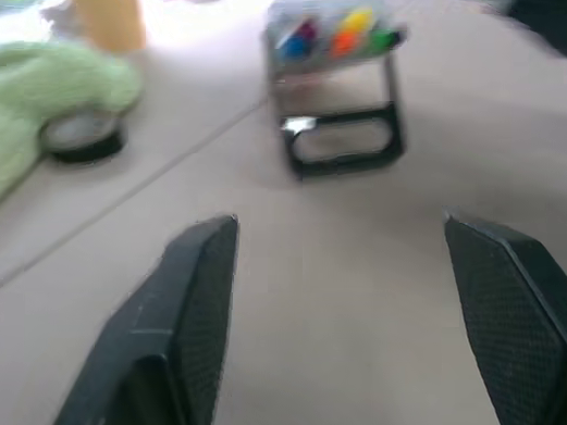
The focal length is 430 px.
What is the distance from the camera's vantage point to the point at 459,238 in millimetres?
94

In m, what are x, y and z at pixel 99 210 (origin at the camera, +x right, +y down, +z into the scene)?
(-0.107, -0.001, 0.254)

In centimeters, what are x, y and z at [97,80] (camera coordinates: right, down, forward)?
(-13.4, -9.5, 31.3)

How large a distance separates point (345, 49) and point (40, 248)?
199mm

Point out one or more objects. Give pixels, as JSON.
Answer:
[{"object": "holder", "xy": [334, 86]}]

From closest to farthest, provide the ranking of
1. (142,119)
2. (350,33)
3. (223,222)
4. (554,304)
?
(554,304) < (223,222) < (350,33) < (142,119)

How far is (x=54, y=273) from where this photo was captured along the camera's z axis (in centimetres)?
21.8

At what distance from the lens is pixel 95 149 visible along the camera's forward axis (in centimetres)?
28.4

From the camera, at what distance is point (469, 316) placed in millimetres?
88

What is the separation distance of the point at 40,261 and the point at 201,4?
0.431 m

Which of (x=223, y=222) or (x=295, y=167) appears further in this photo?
(x=295, y=167)

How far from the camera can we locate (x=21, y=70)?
11.31 inches

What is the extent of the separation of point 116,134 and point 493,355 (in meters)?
0.276

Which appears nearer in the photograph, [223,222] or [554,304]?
[554,304]

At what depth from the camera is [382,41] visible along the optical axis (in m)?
0.241

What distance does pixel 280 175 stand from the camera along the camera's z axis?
0.891 feet

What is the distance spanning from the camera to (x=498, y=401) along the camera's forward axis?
0.244 feet
